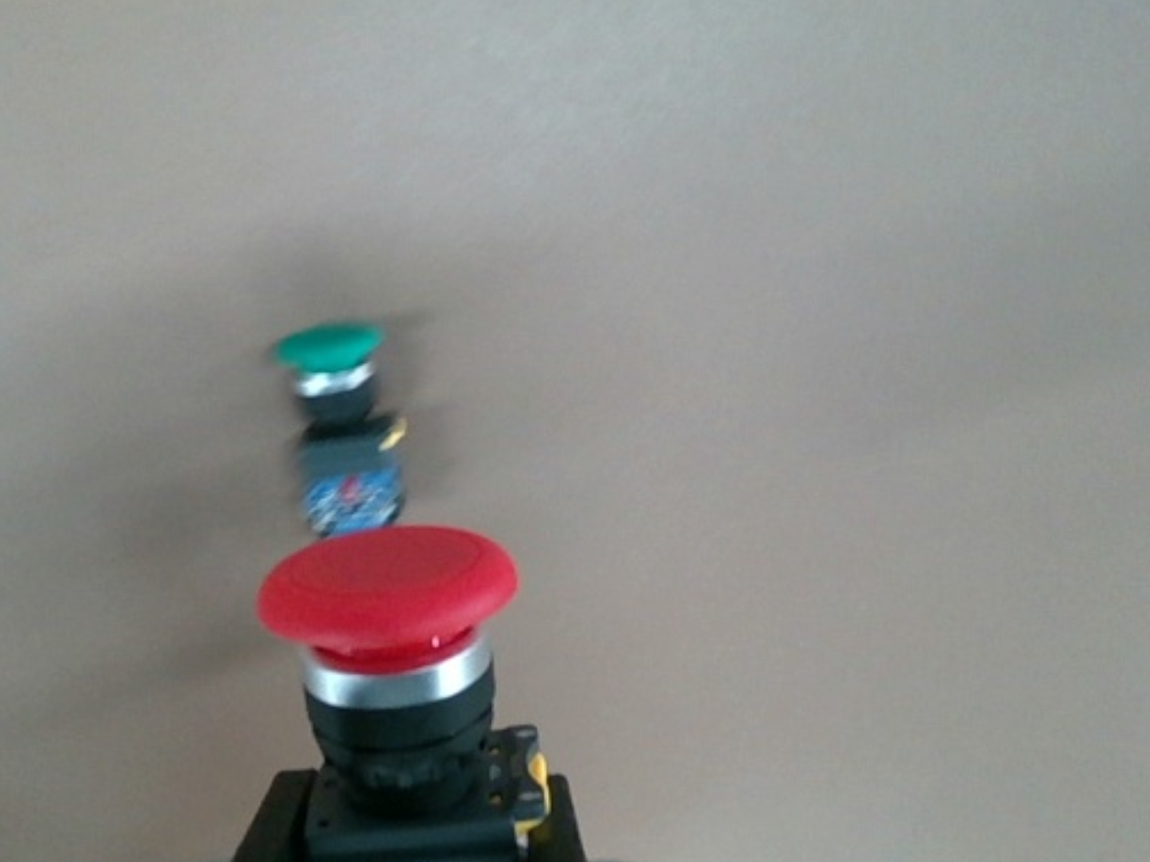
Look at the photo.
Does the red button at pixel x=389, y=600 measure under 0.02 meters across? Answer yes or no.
no
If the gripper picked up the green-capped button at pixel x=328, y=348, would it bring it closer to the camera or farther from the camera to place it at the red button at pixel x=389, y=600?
closer
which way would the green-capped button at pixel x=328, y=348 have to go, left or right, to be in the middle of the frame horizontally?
right
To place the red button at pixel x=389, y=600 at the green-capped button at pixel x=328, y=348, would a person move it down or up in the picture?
up
